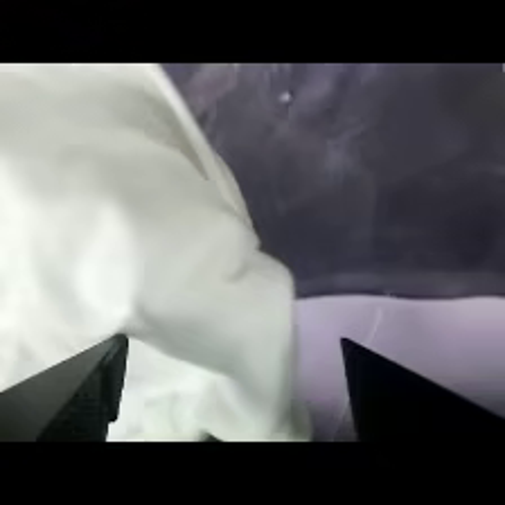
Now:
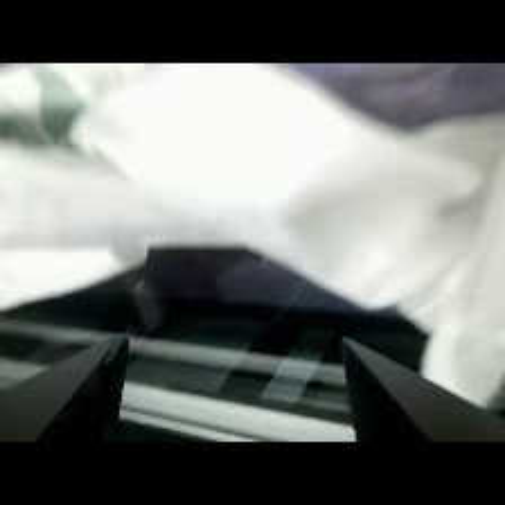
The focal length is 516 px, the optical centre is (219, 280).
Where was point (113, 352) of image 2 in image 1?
on the gripper
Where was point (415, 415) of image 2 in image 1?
on the gripper
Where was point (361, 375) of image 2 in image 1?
on the gripper
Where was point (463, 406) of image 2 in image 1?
on the gripper
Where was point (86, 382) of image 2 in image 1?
on the gripper
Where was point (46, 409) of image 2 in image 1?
on the gripper
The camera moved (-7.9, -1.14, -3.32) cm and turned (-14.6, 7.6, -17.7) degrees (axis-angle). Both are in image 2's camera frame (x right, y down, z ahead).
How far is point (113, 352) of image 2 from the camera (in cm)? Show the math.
Match in image 1: it moves with the camera, so can't triangulate
Estimated depth ≈ 15.0 cm
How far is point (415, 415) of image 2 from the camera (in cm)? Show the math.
Match in image 1: it moves with the camera, so can't triangulate
Estimated depth ≈ 11.4 cm
